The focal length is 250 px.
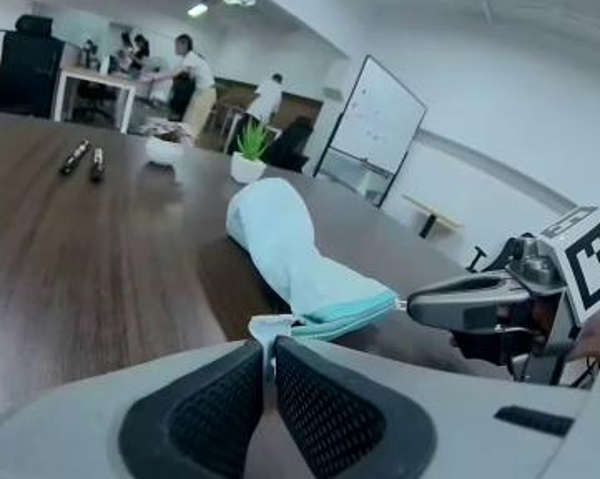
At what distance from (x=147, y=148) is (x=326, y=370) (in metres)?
0.409

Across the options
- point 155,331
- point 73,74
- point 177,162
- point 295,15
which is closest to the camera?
point 155,331

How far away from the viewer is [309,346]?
0.333 feet

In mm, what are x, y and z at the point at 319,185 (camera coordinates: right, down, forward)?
(62, -162, 749)

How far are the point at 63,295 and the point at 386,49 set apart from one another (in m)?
4.038

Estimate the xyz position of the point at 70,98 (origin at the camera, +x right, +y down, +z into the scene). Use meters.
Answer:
(-2.854, -1.747, 2.077)

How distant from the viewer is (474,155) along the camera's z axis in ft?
7.900

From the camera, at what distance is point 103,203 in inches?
8.44

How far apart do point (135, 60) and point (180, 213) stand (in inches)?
191.61

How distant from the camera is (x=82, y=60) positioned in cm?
211.1

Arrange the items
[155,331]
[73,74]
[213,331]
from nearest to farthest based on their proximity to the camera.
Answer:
[155,331]
[213,331]
[73,74]

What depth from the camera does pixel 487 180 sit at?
2.341 m

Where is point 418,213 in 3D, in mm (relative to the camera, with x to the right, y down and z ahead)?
(1386, -283, 2856)

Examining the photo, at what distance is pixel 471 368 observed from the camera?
25.1 centimetres

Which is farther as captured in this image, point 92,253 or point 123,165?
point 123,165

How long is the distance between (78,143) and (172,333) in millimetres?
384

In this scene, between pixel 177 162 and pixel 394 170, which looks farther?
pixel 394 170

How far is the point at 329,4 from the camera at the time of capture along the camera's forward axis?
2417 millimetres

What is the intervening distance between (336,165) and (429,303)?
9.652 feet

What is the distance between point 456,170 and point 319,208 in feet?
8.951

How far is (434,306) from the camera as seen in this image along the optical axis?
206 mm

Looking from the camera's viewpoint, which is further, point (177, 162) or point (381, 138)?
point (381, 138)

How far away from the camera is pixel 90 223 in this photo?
18.2cm
